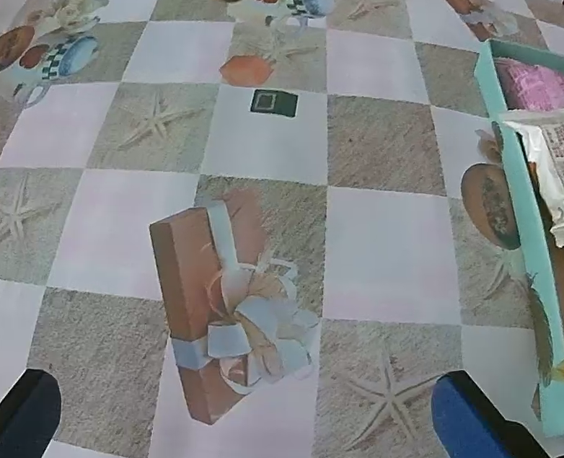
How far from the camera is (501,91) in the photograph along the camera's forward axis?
21.3 cm

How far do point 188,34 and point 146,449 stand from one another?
24.4 centimetres

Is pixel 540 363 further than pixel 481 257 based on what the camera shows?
No

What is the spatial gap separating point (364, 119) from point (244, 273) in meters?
0.111

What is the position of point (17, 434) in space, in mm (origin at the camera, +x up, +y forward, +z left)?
(-43, 74, 55)

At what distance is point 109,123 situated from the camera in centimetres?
22.6

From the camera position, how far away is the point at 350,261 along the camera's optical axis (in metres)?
0.191

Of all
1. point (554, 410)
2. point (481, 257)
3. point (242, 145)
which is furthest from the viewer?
point (242, 145)

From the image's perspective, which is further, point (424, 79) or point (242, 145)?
point (424, 79)

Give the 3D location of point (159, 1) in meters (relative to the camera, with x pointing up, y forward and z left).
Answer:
(0.169, 0.287, 0.087)

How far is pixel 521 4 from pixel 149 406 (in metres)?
0.404

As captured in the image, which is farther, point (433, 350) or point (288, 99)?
point (288, 99)

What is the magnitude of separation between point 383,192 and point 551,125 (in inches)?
3.57

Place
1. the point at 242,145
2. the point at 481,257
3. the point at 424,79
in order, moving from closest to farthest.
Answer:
1. the point at 481,257
2. the point at 242,145
3. the point at 424,79

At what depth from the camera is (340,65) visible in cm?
25.7

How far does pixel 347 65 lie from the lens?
10.16 inches

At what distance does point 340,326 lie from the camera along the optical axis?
0.176 m

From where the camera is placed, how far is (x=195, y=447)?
149 mm

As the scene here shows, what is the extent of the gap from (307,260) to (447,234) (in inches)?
2.72

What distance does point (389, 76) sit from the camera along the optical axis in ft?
0.835

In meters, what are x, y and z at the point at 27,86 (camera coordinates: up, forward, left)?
(0.096, 0.244, 0.164)

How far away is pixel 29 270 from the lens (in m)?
0.181

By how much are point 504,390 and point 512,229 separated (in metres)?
0.082
